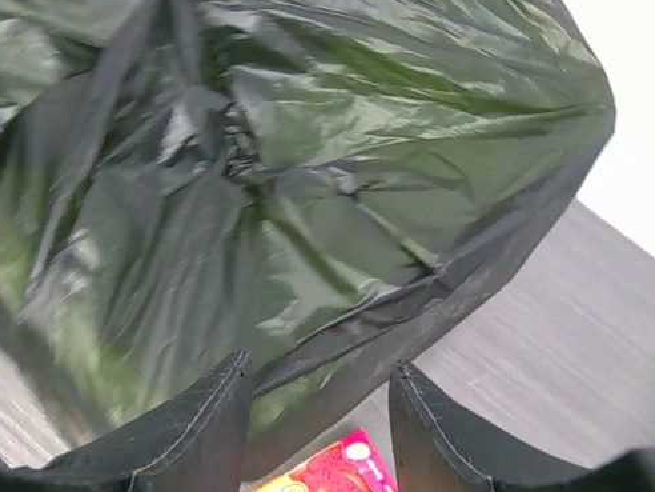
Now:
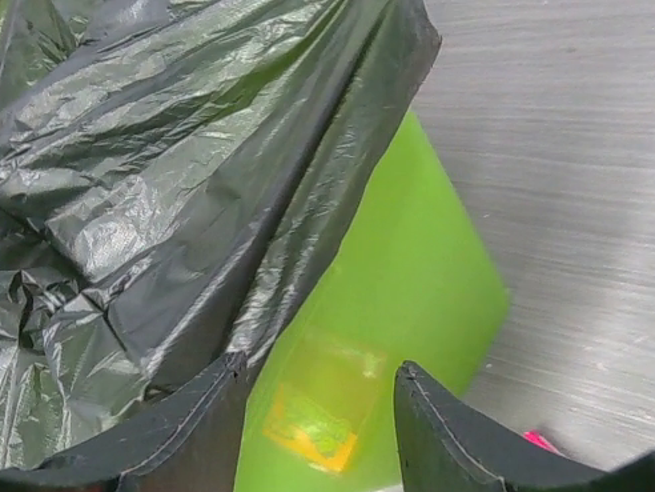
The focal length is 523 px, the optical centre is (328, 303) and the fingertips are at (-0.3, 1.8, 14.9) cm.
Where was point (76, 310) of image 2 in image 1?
[320, 179]
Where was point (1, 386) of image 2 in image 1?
[187, 196]
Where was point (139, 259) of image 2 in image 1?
[381, 170]
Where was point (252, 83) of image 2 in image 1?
[494, 105]
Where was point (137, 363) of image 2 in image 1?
[422, 257]
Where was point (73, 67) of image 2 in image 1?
out of view
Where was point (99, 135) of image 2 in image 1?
[362, 48]
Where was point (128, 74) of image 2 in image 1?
[397, 19]
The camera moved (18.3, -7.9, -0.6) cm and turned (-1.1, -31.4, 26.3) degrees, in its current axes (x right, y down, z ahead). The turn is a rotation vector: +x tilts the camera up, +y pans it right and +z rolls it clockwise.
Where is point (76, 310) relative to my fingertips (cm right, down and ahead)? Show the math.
In image 1: (320, 179)
Lens distortion: small
Without the rotation = (320, 179) rotated by (1.1, 31.4, -26.3) degrees = (555, 100)
Parallax in x = 555 - 76 = 479 px
Pixels from centre = 555 - 328 = 227 px
Depth = (focal length * move right - pixels from centre * move ahead) / parallax = (523 * 18.3 - 227 * (-0.6)) / 479 = (9570.9 - (-136.2)) / 479 = 9707.1 / 479 = 20.3 cm
Right of the camera = (x - centre x) * depth / focal length = (76 - 328) * 20.3 / 523 = -9.8 cm
Down from the camera = (y - centre y) * depth / focal length = (310 - 303) * 20.3 / 523 = 0.3 cm
From the fingertips = (right, down, depth) - fingertips = (-9.8, 0.3, 20.3) - (-0.3, 1.8, 14.9) = (-9.5, -1.5, 5.4) cm
Between the fingers? no
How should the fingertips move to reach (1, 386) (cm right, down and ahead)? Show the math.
In image 1: (187, 196)
Lens distortion: small
Without the rotation = (187, 196) rotated by (1.1, 31.4, -26.3) degrees = (435, 195)
Parallax in x = 435 - 1 = 434 px
Pixels from centre = 435 - 328 = 107 px
Depth = (focal length * move right - pixels from centre * move ahead) / parallax = (523 * 18.3 - 107 * (-0.6)) / 434 = (9570.9 - (-64.2)) / 434 = 9635.1 / 434 = 22.2 cm
Right of the camera = (x - centre x) * depth / focal length = (1 - 328) * 22.2 / 523 = -13.9 cm
Down from the camera = (y - centre y) * depth / focal length = (386 - 303) * 22.2 / 523 = 3.5 cm
From the fingertips = (right, down, depth) - fingertips = (-13.9, 3.5, 22.2) - (-0.3, 1.8, 14.9) = (-13.6, 1.7, 7.3) cm
Between the fingers? no
